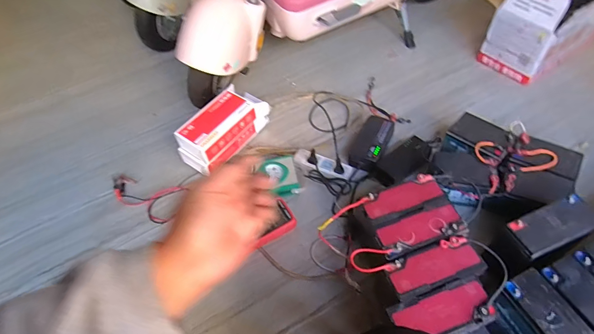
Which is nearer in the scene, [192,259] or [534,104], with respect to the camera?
[192,259]

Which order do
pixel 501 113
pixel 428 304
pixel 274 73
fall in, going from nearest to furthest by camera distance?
pixel 428 304 < pixel 501 113 < pixel 274 73

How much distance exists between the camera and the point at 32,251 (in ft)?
3.062

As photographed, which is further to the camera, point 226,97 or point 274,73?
point 274,73

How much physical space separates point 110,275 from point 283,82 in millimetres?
1066

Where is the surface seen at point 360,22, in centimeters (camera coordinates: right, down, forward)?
(24.3, -55.6, 134.3)

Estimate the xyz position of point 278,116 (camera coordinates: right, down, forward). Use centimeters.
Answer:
(-6.0, -16.5, 114.9)

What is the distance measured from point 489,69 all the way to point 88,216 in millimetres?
1361

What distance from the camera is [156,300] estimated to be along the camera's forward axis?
0.890 ft

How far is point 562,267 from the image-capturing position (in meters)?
0.632

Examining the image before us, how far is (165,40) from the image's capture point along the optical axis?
1.317 meters

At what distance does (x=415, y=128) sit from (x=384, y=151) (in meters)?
0.159

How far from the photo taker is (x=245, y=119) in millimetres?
1012

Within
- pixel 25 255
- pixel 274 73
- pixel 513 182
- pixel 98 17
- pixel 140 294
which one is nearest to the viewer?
pixel 140 294

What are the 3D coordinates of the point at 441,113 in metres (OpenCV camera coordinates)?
(0.458, -0.171, 1.111)

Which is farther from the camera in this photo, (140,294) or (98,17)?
(98,17)

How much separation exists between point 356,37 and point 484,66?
469 millimetres

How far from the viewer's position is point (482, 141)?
2.919 ft

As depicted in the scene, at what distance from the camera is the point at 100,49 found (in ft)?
5.572

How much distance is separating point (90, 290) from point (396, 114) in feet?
3.323

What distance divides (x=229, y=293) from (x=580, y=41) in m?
1.312

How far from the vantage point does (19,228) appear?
95.3cm

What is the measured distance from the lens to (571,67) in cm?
118.7
